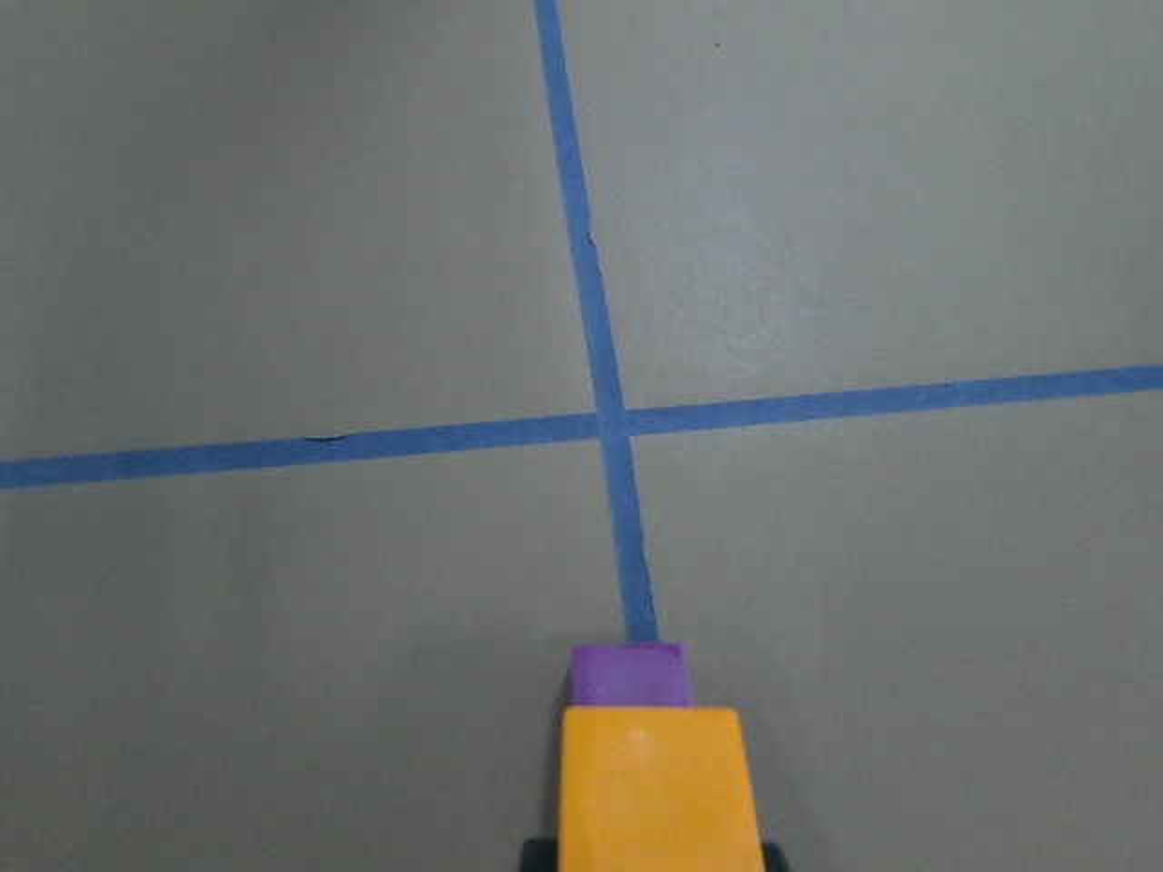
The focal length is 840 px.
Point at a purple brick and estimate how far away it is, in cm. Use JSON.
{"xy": [629, 673], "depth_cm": 22.7}
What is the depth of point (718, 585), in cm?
26.4
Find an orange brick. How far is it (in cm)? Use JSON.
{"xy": [655, 785], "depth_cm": 17.8}
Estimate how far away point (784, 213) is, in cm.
33.2
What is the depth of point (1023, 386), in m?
0.30
